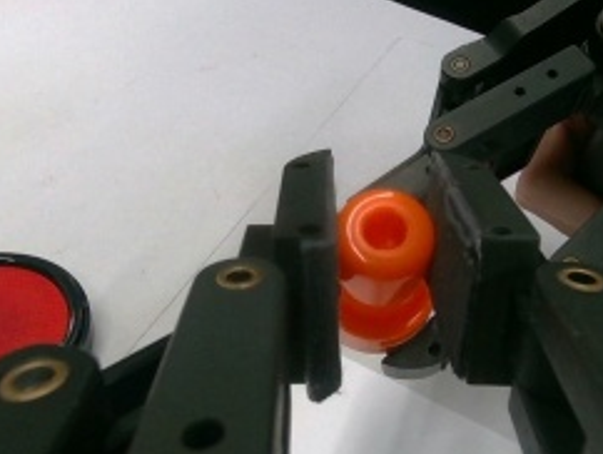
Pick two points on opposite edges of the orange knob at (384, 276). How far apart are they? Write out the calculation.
Actual span ≈ 3.2 cm
Edge pixels: (384, 190), (384, 350)
Apparent span = 350 - 190 = 160 px
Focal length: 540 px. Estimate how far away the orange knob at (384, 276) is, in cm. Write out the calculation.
Distance = focal length · actual span / apparent span = 540 · 3.2 / 160 = 10.8 cm
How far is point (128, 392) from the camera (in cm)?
7.2
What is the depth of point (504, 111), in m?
0.137
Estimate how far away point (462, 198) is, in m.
0.092
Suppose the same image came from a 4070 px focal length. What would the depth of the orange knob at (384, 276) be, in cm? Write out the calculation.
Distance = focal length · actual span / apparent span = 4070 · 3.2 / 160 = 81.4 cm
